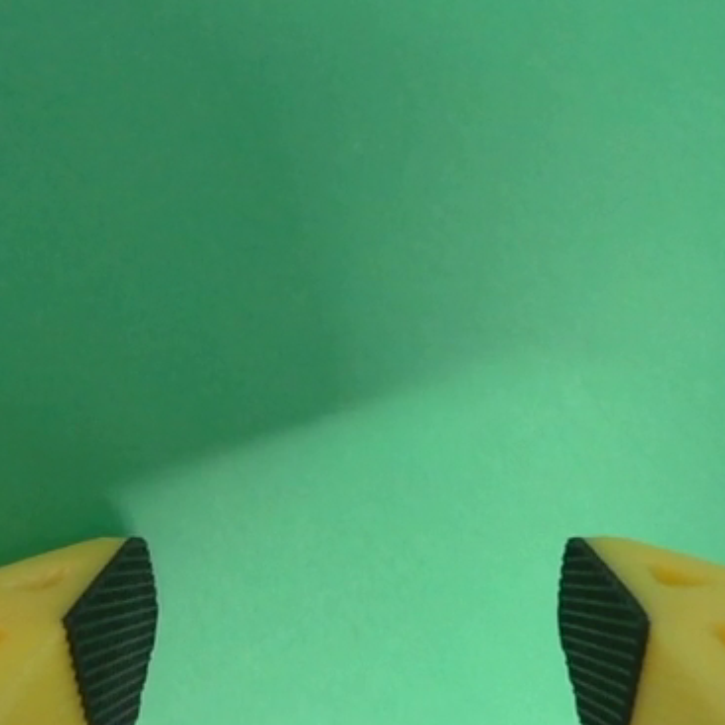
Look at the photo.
Is the robot's tool lined up with the green sheet near (x=356, y=206), allowing 2cm of error? Yes or no?
Answer:
No
Determine the axial distance between the fingertips and the green sheet near (x=356, y=206). Give it in cm.
Answer:
2.6
